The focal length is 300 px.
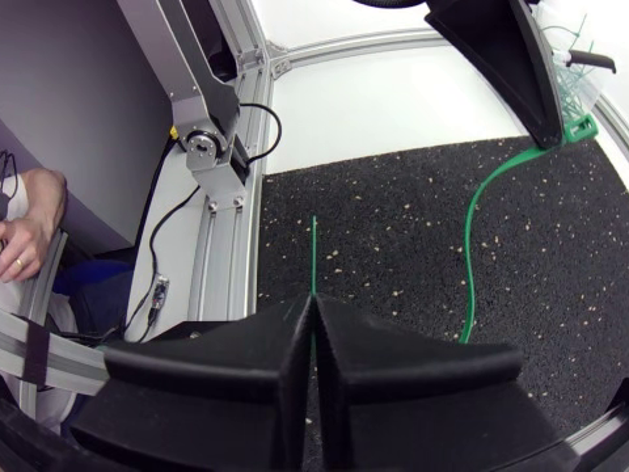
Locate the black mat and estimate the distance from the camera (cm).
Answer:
(408, 210), 35.3 cm

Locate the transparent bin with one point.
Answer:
(577, 79)

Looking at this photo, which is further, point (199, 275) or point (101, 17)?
point (101, 17)

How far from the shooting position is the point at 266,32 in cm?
56.5

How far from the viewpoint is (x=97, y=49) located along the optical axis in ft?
3.291

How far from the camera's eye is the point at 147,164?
151.6 centimetres

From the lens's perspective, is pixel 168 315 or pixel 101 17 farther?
pixel 101 17

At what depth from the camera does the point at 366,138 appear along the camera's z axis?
1.464ft

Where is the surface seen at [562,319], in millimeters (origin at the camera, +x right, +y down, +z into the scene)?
(276, 98, 237)

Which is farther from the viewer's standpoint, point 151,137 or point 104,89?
point 151,137

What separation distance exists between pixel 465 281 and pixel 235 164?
31.7 centimetres

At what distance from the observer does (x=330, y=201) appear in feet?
1.266

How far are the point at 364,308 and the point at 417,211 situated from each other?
135 millimetres

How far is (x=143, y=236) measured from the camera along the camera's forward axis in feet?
1.493

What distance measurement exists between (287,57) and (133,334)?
639 mm

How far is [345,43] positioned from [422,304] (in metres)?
0.581

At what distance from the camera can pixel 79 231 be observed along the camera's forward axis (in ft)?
3.889

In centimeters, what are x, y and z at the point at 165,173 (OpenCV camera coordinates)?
(-29.2, -11.9, 52.3)

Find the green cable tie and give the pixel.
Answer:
(468, 245)

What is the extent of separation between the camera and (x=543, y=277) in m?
0.267
